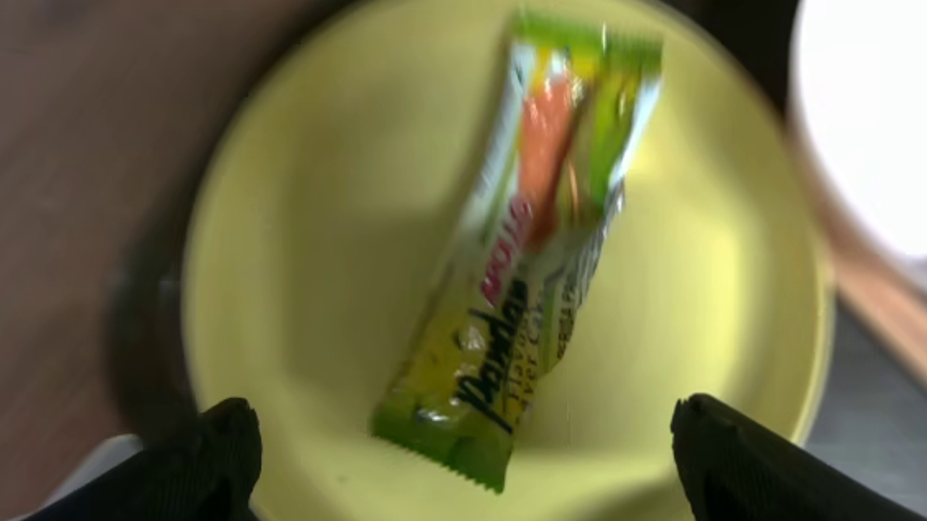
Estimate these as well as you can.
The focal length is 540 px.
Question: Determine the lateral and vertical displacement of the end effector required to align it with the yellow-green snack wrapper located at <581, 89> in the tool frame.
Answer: Aligning the claw with the yellow-green snack wrapper located at <581, 89> in the tool frame takes 36 mm right and 41 mm up.

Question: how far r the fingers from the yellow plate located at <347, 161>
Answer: Around 115 mm to the yellow plate located at <347, 161>.

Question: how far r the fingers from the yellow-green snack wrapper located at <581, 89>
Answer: Around 108 mm to the yellow-green snack wrapper located at <581, 89>.

